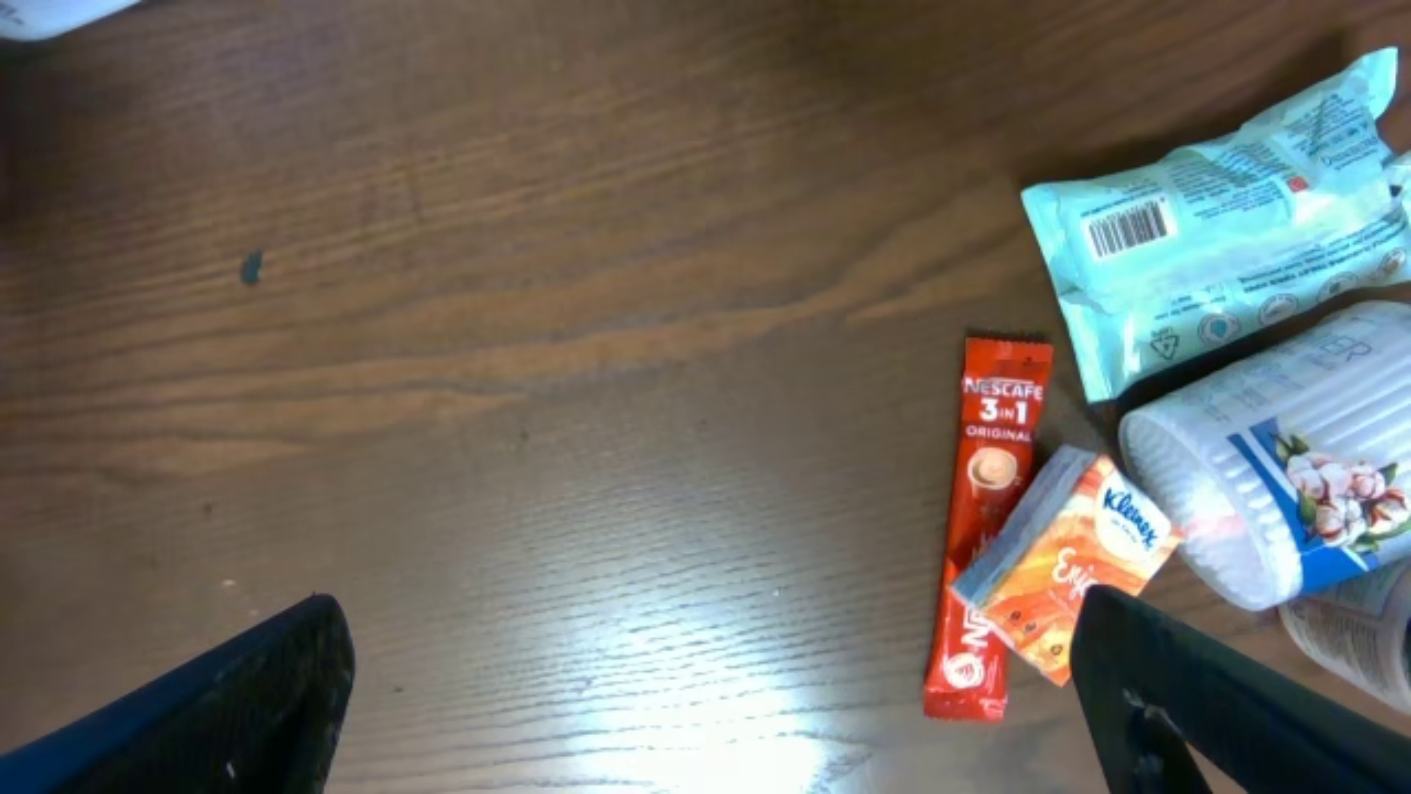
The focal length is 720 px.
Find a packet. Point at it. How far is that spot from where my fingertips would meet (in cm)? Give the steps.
Where the fingertips would meet: pixel (697, 656), depth ≈ 9.5 cm
Packet: pixel (1202, 243), depth ≈ 25.3 cm
Forward = object depth - fingertip depth = 25.3 - 9.5 = 15.8 cm
Right of the fingertips ≈ 18.0 cm
Down from the fingertips ≈ -8.8 cm
Straight-line distance = √(forward² + right² + down²) = √(15.8² + 18.0² + (-8.8)²) = 25.5 cm
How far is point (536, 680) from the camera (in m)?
0.317
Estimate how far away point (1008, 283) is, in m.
0.289
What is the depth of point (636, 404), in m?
0.306
